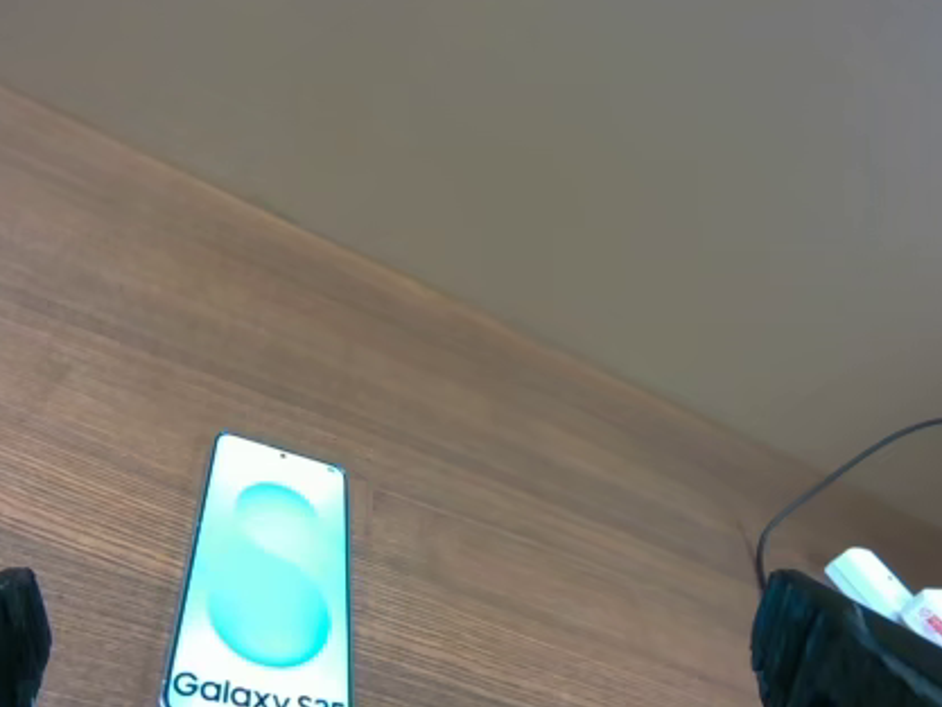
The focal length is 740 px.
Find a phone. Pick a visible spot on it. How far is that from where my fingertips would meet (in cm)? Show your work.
Where the fingertips would meet: at (402, 607), depth ≈ 9.5 cm
Phone: at (260, 653), depth ≈ 27.1 cm
Ahead = object depth − fingertip depth = 27.1 − 9.5 = 17.6 cm
Right of the fingertips ≈ -5.5 cm
Down from the fingertips ≈ 8.0 cm
Total distance = √(ahead² + right² + down²) = √(17.6² + (-5.5)² + 8.0²) = 20.1 cm
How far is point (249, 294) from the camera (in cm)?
48.8
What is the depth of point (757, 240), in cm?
62.0
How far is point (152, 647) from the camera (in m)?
0.26
